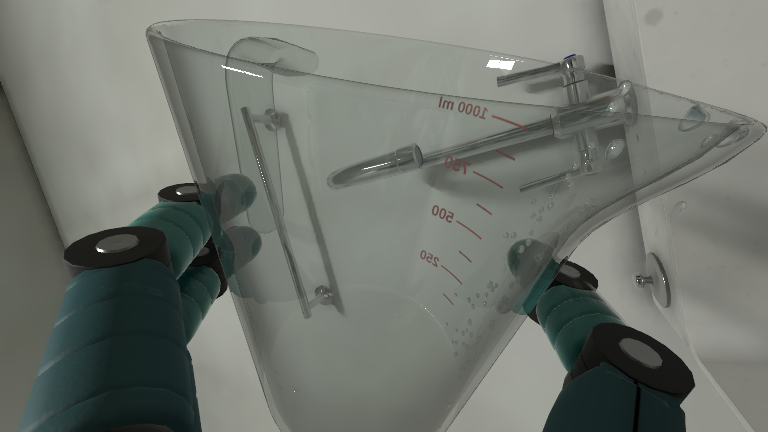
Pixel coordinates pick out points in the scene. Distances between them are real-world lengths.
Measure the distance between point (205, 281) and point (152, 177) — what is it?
1012mm

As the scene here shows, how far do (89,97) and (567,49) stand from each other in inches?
50.09

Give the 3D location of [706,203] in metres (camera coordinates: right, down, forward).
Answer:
(0.317, -0.012, 0.303)

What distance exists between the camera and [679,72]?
292 millimetres

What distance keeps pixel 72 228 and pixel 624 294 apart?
171.9 centimetres

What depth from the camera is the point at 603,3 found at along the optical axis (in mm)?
388

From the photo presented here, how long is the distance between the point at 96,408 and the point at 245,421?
1.177 metres

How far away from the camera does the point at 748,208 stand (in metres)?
0.290

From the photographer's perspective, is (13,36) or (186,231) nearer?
(186,231)

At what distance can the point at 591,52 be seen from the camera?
40.9 cm

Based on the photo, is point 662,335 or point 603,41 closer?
point 603,41

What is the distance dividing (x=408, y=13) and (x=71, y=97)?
1.152 metres

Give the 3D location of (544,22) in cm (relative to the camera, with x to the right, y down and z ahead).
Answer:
(22.1, -26.6, 42.4)

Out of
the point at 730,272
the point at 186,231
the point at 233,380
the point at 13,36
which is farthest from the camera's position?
the point at 13,36

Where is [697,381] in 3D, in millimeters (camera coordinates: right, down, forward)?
(445, 235, 437)

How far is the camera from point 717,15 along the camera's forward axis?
27.2 centimetres

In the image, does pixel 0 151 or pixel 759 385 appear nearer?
pixel 759 385

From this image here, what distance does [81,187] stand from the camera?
1086 mm

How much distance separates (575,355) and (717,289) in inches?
14.69

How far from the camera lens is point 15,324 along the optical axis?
110.7cm

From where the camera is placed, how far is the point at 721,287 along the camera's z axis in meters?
0.312

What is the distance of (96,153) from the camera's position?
3.264ft

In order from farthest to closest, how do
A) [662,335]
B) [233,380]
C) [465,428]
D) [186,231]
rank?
[233,380] → [465,428] → [662,335] → [186,231]
